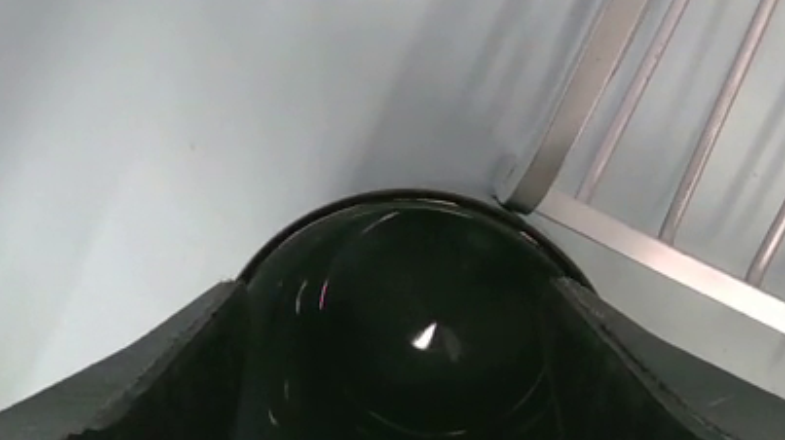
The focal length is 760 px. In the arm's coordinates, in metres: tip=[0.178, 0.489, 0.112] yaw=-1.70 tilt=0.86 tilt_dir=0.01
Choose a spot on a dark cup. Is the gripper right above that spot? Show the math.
Dark cup: pixel (404, 429)
Where the gripper would land: (437, 248)
Error right in the picture ≈ -0.009 m
Error up in the picture ≈ -0.052 m
Picture right, in the arm's axes = (cos(yaw), sin(yaw)) = (cos(-1.70), sin(-1.70)) = (-0.129, -0.992)
Picture up, in the arm's axes = (-sin(yaw), cos(yaw)) = (0.992, -0.129)
Move = error right × picture right + error up × picture up = -0.009 × (-0.129, -0.992) + (-0.052) × (0.992, -0.129) = (-0.050, 0.016) m
Target = tip + move = (0.178, 0.489) + (-0.050, 0.016) = (0.128, 0.505) m
Length of the move = √((-0.050)² + 0.016²) = 0.052 m
Lined up (within 0.02 m)? 0.052 ≥ 0.02, so no
